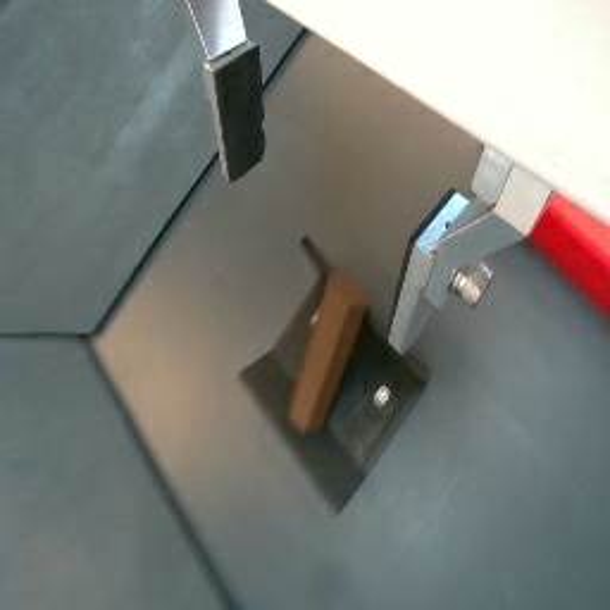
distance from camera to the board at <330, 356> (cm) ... 27.2
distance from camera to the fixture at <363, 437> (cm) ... 31.4
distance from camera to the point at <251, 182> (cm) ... 39.9
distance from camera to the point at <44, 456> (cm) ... 34.4
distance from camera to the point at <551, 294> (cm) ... 29.8
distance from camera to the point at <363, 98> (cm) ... 37.7
